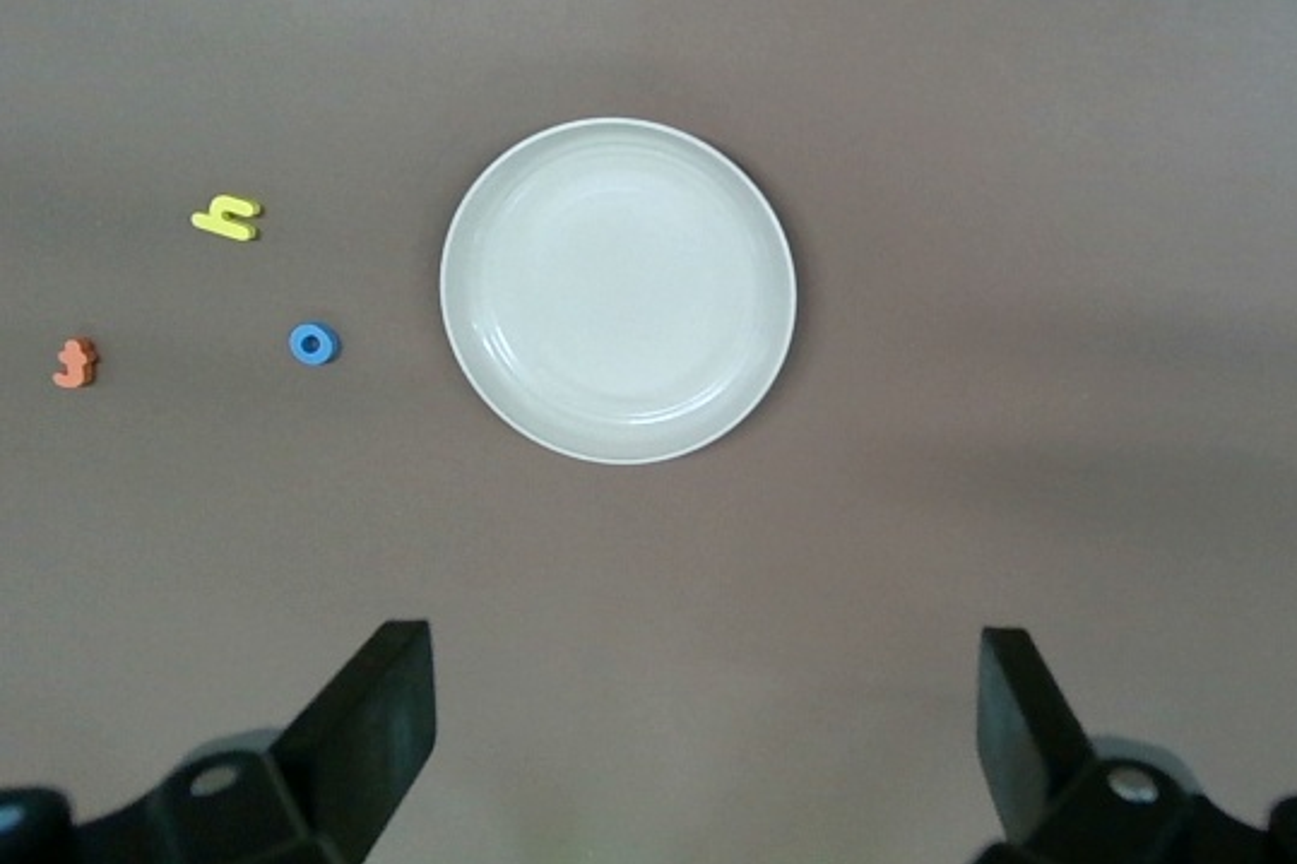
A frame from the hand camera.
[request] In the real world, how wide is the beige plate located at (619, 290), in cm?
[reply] Approx. 20.1 cm
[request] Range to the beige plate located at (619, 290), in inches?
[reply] Approx. 21.4 in
